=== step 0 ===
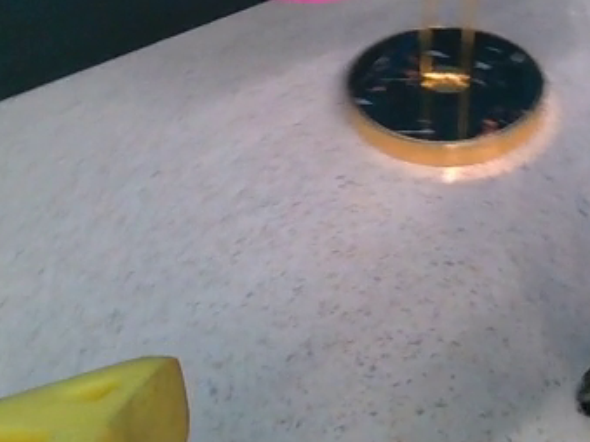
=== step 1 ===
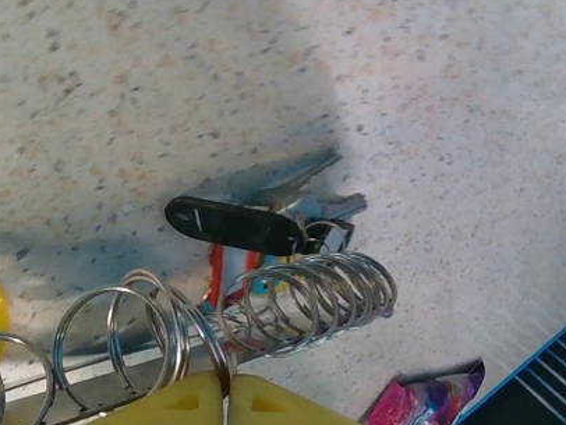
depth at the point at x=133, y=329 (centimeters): 20.9
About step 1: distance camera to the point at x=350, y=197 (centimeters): 24.9
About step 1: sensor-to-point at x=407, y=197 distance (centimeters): 28.1
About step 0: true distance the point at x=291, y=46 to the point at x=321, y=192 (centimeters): 18.7
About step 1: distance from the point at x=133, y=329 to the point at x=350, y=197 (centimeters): 11.1
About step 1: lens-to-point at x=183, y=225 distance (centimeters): 18.7
